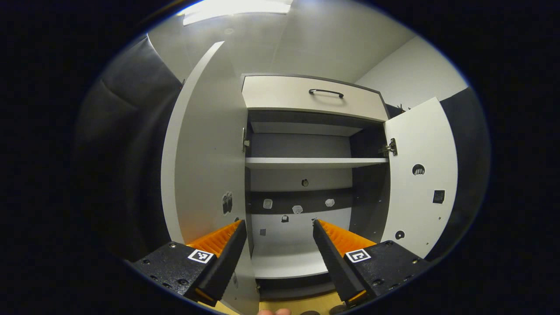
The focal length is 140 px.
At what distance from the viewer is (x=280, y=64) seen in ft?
4.54

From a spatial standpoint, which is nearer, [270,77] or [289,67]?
[270,77]

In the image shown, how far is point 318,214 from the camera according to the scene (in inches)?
23.78

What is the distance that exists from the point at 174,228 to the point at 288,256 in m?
0.59

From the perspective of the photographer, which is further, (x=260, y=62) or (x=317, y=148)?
(x=260, y=62)

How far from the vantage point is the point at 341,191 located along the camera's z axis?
2.054 feet

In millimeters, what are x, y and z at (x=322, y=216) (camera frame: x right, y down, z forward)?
(203, 312, 603)

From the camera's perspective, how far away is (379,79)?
1.17m

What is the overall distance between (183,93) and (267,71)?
1924 millimetres

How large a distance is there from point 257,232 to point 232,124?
575 millimetres

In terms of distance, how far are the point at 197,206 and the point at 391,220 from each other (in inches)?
20.90

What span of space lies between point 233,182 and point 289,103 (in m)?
0.28

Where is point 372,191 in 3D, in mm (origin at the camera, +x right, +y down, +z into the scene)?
(379, 148, 467)

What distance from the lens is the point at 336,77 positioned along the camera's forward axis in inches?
60.19

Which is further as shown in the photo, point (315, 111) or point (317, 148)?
point (317, 148)

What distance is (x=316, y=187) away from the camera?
62.4 cm

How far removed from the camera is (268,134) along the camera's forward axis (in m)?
0.64

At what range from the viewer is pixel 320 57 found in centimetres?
117.8

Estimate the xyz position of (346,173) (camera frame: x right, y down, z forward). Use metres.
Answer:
(0.327, 0.074, 0.634)

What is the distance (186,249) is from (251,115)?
39.4 cm

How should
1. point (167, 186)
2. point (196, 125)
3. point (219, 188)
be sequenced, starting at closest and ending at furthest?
point (167, 186)
point (196, 125)
point (219, 188)

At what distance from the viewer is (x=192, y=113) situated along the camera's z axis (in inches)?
4.04

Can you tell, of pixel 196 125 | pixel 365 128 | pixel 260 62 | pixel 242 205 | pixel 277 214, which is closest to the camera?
pixel 196 125
